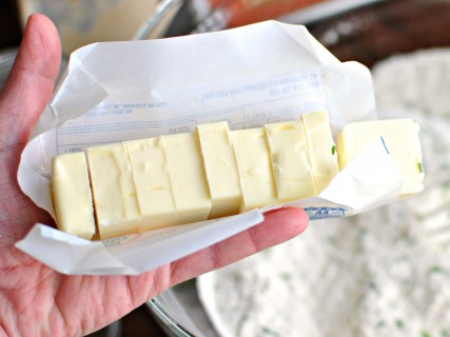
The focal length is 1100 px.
i need the depth for the waxed paper wrapper at pixel column 183, row 103
[millimetres] No need to be exact.
399 millimeters
Out of the spot at column 447, row 142 and the sliced butter pat at pixel column 113, row 190, which is closer in?
the sliced butter pat at pixel column 113, row 190
Estimate, in the real 3D scene, the distance from the sliced butter pat at pixel column 113, row 190 to the stick of butter at pixel column 214, row 172. [millimetres] No need to be exact.
34 millimeters
What's the distance from my viewpoint to the spot at column 402, row 184 in millimetres? No need to be exact.
382 millimeters
